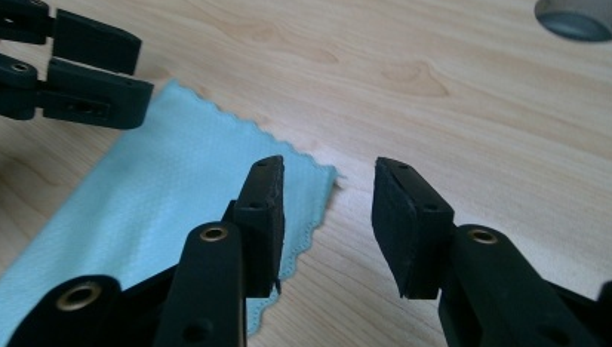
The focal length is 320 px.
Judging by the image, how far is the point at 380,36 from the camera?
20.4 cm

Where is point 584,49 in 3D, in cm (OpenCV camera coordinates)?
(15.3, -6.8, 17.8)

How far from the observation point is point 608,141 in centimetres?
15.1

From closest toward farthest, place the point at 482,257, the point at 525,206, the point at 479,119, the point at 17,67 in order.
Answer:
the point at 482,257 → the point at 17,67 → the point at 525,206 → the point at 479,119

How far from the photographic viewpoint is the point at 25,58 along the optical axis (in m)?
0.24

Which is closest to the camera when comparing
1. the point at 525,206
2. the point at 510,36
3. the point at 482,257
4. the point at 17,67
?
the point at 482,257

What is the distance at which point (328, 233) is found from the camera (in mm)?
149

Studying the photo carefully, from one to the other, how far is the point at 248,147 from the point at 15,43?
23.5 cm

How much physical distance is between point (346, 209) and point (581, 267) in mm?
97

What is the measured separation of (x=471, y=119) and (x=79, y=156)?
0.738 feet

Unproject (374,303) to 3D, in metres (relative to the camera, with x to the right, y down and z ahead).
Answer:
(0.028, 0.054, 0.133)

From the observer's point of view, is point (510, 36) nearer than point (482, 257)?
No

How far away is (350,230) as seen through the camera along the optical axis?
14.9 centimetres

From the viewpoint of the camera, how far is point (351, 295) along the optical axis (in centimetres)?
13.6

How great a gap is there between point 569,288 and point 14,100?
8.81 inches

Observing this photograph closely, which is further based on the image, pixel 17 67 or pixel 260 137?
pixel 260 137

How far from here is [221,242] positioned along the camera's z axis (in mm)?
68

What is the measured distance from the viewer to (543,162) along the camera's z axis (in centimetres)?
15.1

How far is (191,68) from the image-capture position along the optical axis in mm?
214

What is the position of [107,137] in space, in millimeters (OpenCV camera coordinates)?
(-122, -22, 196)

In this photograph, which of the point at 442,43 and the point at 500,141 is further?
the point at 442,43

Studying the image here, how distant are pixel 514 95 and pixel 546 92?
0.01m

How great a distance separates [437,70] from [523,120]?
52 millimetres
